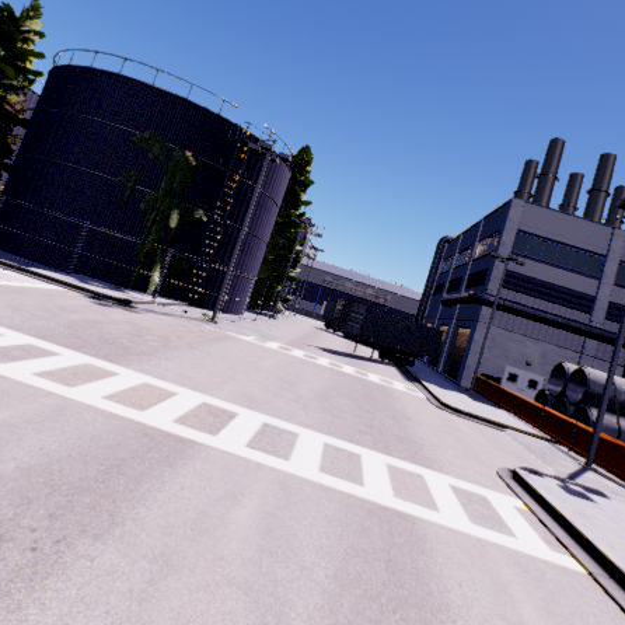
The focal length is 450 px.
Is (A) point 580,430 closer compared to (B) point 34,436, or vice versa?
(B) point 34,436

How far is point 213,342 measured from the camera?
747 inches

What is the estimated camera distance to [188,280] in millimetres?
29243

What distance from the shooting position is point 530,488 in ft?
35.6

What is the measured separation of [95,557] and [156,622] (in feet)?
3.11

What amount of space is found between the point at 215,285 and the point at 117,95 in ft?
42.7

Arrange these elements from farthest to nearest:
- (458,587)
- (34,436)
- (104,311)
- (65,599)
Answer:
(104,311)
(34,436)
(458,587)
(65,599)

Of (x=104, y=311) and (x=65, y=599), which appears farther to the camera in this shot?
(x=104, y=311)

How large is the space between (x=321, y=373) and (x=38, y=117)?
82.5 ft

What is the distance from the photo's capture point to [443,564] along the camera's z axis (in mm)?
6381

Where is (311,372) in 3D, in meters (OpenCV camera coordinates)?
(0.02, 2.42, 19.33)

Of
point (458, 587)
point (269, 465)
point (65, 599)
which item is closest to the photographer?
point (65, 599)

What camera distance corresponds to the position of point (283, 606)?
15.2 feet

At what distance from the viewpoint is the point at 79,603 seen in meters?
3.95

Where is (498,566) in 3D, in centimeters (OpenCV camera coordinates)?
(271, 365, 679)

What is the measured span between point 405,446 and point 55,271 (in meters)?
21.5

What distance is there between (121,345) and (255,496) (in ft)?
27.2

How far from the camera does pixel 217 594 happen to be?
451 centimetres

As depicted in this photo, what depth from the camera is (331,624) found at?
180 inches

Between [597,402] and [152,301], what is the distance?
2285cm

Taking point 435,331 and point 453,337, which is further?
point 453,337

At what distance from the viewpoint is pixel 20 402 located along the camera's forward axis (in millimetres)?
7356

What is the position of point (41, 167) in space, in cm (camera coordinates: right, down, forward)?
(-1639, -891, 2735)
